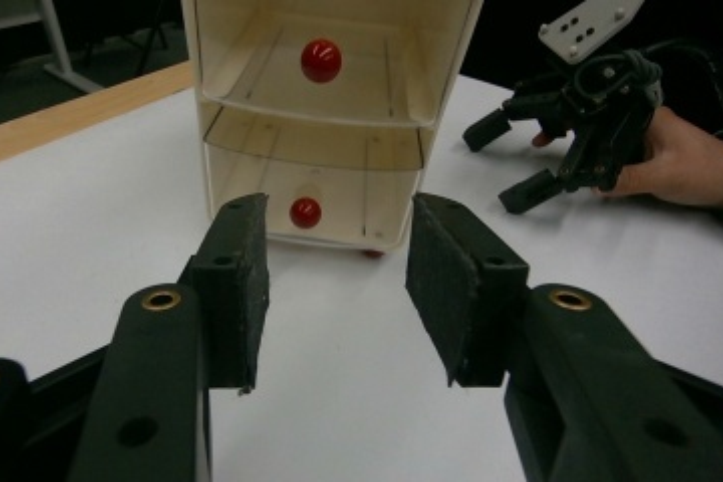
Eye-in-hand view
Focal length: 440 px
Operator: How wide does the red knob measure?
Robot: 1.6 centimeters
Operator: Range to the red knob?
Robot: 17.9 centimeters
